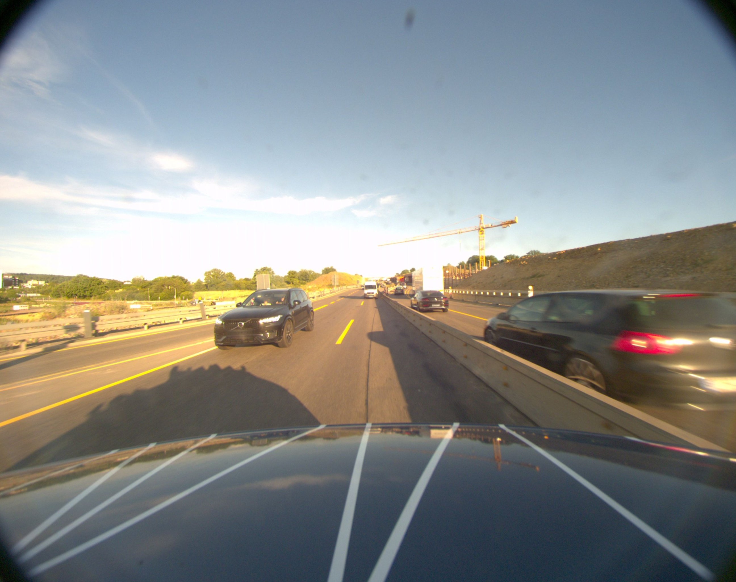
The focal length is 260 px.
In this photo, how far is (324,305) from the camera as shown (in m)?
27.7

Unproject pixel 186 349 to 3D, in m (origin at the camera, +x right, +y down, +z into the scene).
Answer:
(-5.90, 1.79, 8.34)

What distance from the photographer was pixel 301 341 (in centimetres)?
898

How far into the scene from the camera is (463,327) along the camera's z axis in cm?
1060

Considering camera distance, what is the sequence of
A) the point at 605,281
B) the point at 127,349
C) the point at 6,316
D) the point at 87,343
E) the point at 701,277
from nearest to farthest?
the point at 127,349 < the point at 87,343 < the point at 701,277 < the point at 605,281 < the point at 6,316

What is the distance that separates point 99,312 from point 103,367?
12.1 m

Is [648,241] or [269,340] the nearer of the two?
[269,340]

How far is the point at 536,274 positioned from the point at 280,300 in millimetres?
28774

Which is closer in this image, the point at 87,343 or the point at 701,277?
the point at 87,343

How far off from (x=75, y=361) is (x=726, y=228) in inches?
1230

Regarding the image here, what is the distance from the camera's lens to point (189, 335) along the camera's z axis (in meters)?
11.5

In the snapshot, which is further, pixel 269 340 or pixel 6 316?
pixel 6 316

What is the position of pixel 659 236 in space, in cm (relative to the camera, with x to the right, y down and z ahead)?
(2211, -440, 1969)

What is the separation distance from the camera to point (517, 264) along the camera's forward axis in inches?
1347

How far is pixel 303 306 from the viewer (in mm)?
9818

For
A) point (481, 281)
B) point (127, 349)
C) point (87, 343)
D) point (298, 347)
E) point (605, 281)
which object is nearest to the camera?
point (298, 347)

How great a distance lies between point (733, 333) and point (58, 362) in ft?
42.6

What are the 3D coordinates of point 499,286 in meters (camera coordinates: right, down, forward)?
(15.78, -0.85, 31.24)

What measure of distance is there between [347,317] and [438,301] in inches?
217

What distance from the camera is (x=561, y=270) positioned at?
81.9 feet

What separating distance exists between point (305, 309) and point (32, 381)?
6.45 meters

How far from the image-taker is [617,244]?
22.5m

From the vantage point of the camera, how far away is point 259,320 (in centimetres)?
674
